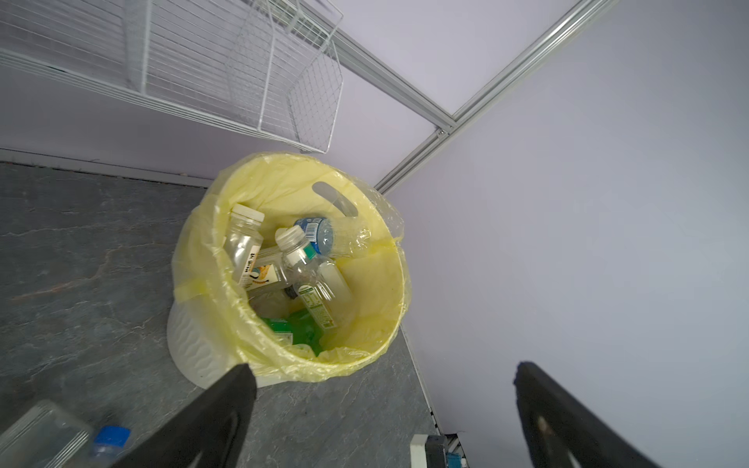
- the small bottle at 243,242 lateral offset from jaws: left by 6.8 inches
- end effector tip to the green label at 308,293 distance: 12.5 inches
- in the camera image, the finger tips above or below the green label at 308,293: below
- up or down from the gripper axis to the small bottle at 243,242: down
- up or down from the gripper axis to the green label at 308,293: down
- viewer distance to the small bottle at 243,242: 13.4 inches
